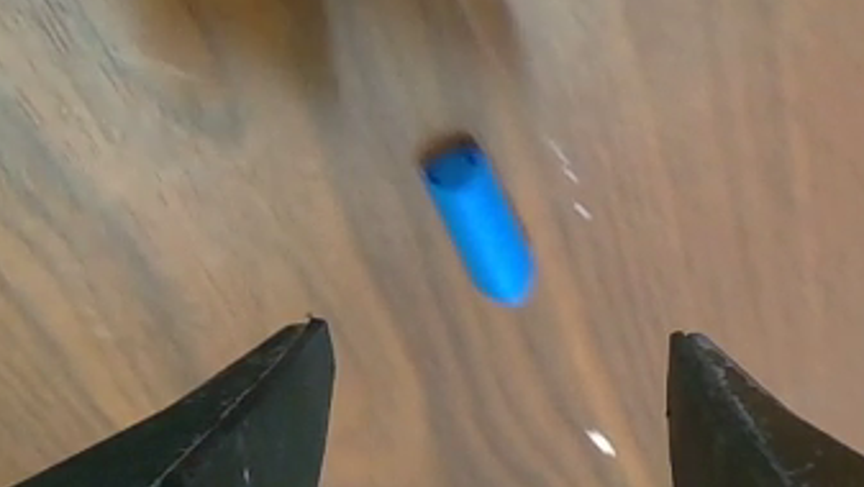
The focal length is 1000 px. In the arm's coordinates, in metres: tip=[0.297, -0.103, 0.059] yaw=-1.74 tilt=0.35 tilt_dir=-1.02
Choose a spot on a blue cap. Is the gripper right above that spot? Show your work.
Blue cap: at (478, 219)
Spot straight below the gripper: (439, 194)
Gap right in the picture ≈ 0.007 m
Gap up in the picture ≈ -0.005 m
Picture right, in the arm's axes = (cos(yaw), sin(yaw)) = (cos(-1.74), sin(-1.74)) = (-0.168, -0.986)
Picture up, in the arm's axes = (-sin(yaw), cos(yaw)) = (0.986, -0.168)
Move = gap right × picture right + gap up × picture up = 0.007 × (-0.168, -0.986) + (-0.005) × (0.986, -0.168) = (-0.006, -0.006) m
New position = tip + move = (0.297, -0.103) + (-0.006, -0.006) = (0.291, -0.109) m
Distance to move = √((-0.006)² + (-0.006)²) = 0.008 m
Lined up (within 0.02 m)? 0.008 < 0.02, so yes
